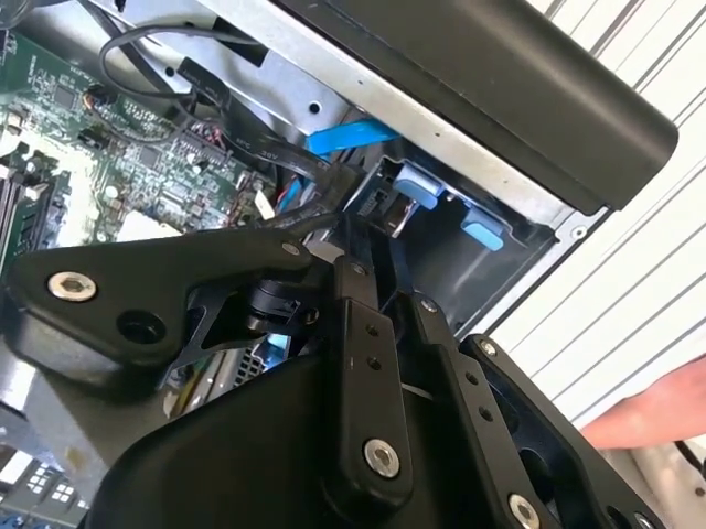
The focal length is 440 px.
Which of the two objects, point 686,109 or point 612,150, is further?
point 686,109

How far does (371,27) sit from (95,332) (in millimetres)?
104

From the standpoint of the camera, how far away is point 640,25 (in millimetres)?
256

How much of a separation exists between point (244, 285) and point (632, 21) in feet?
0.941

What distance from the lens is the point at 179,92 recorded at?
282mm

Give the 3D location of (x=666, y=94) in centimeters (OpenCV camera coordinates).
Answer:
(20.0, -10.7, 27.4)

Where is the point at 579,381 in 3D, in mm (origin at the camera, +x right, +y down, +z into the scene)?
(213, 111, 404)

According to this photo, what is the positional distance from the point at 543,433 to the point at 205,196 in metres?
0.272

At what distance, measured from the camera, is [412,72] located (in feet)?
0.414

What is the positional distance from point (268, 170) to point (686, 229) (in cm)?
30.8

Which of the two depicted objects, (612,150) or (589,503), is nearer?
(589,503)

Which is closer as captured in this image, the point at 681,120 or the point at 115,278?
the point at 115,278

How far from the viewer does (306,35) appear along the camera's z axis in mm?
122

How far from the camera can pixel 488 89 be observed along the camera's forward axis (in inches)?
5.03

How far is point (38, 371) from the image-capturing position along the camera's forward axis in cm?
6.4

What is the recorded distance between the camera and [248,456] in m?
0.065

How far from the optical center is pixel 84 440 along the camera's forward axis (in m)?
0.062
